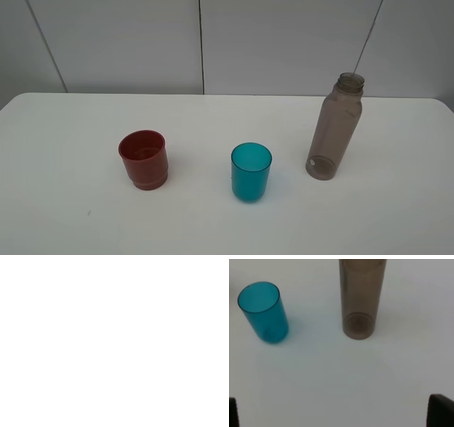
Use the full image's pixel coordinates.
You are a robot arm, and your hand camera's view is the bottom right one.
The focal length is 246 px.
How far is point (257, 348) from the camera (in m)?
0.451
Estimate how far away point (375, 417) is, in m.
0.380
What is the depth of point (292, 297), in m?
0.513
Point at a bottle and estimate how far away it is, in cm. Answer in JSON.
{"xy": [360, 293], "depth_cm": 35.1}
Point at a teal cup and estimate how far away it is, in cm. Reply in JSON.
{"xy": [264, 312], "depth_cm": 38.4}
